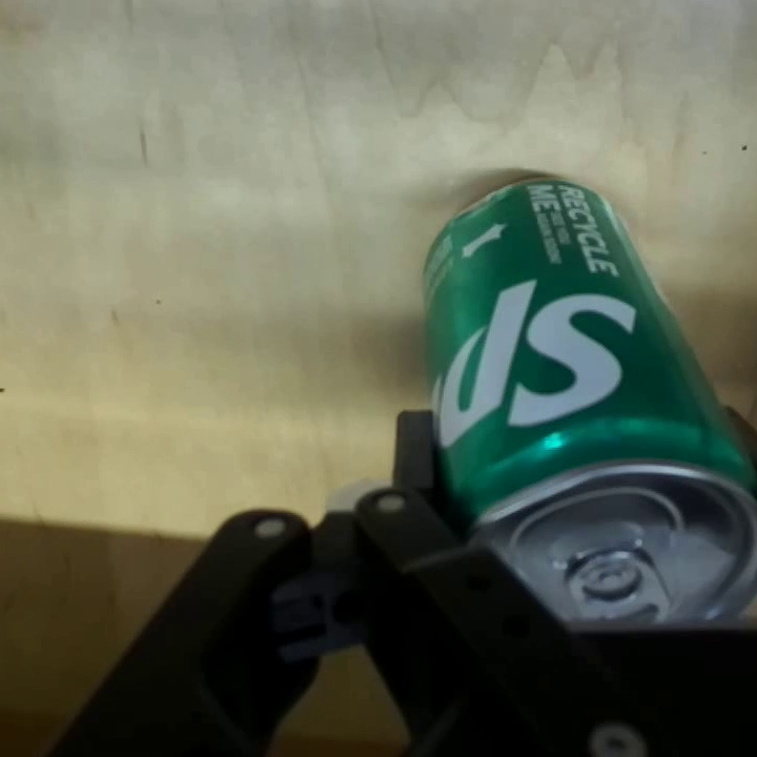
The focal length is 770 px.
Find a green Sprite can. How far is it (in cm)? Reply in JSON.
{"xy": [599, 474], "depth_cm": 12.2}
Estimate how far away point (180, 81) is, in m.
0.19
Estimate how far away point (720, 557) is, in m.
0.13
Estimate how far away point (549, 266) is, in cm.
16.0
